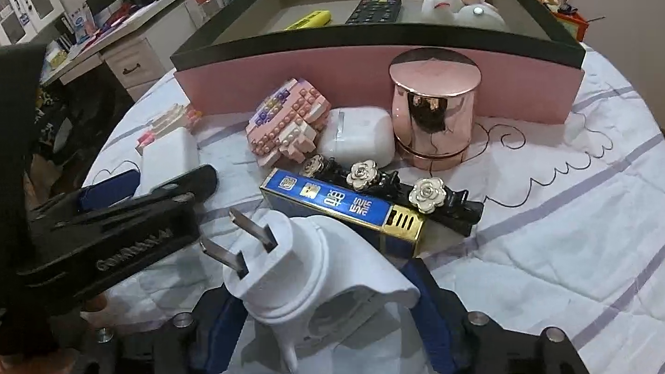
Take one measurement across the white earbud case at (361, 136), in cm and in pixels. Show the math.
Physical size ≈ 3.9 cm
Opposite edges: (320, 136), (393, 137)
Apparent size = √((393 - 320)² + (137 - 136)²) = 73 px
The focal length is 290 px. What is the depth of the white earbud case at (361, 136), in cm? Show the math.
Distance = focal length × physical size / apparent size = 290 × 3.9 / 73 = 15.5 cm
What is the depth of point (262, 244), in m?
0.086
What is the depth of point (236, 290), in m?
0.081
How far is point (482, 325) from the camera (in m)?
0.070
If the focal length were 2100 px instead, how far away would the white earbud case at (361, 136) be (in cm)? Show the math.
Distance = focal length × physical size / apparent size = 2100 × 3.9 / 73 = 112.2 cm
